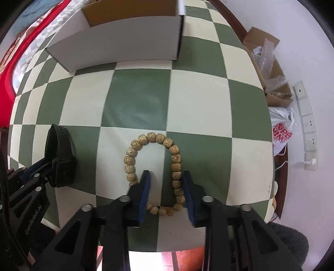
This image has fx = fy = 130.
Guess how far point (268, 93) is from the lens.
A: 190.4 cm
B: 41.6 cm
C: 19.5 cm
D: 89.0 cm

B

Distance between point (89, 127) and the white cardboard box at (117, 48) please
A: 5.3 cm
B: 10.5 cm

B

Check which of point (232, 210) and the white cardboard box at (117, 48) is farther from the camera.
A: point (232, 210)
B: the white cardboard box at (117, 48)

B

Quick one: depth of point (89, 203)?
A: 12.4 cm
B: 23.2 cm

A

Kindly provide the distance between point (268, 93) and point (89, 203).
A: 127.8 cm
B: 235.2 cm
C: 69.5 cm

C

